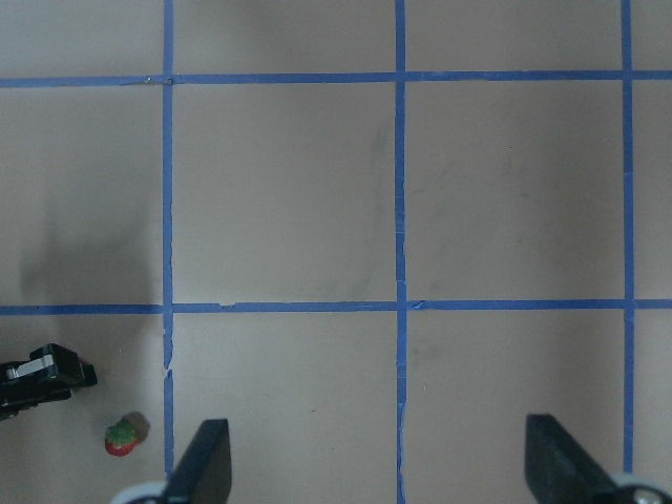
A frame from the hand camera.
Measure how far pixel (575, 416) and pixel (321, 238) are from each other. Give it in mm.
322
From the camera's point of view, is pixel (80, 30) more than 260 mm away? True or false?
True.
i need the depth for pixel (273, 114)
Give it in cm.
50.5
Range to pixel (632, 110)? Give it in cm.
50.1
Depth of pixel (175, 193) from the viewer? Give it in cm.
50.6
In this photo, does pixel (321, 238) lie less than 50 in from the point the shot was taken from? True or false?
True.
